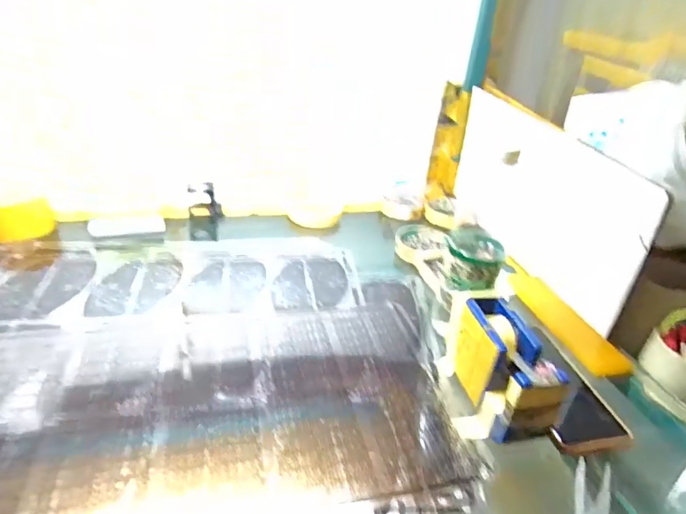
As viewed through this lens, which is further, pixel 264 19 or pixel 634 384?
pixel 264 19

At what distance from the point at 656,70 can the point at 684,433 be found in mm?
491

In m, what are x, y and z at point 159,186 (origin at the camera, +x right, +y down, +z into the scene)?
(-0.326, -0.126, 0.847)

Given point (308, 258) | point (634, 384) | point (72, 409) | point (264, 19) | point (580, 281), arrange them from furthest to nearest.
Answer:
point (264, 19), point (308, 258), point (580, 281), point (634, 384), point (72, 409)

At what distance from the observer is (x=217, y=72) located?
2.766ft

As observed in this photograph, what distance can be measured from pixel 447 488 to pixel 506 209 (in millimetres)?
480

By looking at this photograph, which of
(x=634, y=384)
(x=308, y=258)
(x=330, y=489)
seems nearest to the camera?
(x=330, y=489)

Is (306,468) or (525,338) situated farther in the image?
(525,338)

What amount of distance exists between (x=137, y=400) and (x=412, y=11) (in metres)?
0.76

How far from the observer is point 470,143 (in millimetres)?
813

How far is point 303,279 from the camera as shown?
635 millimetres

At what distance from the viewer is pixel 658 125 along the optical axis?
0.52 meters

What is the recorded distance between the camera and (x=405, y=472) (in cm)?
38.9

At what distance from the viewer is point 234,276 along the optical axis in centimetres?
62.6

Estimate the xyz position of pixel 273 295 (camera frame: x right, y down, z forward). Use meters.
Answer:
(-0.087, 0.049, 0.600)

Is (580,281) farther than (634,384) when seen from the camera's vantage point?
Yes

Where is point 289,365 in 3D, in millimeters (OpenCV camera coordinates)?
(-54, 111, 488)

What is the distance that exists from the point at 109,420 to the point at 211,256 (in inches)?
11.44

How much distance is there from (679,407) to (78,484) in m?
0.57

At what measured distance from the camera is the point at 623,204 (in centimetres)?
54.2

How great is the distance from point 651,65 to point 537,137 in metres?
0.18

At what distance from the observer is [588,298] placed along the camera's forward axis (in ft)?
1.96

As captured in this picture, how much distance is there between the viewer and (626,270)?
0.54 metres
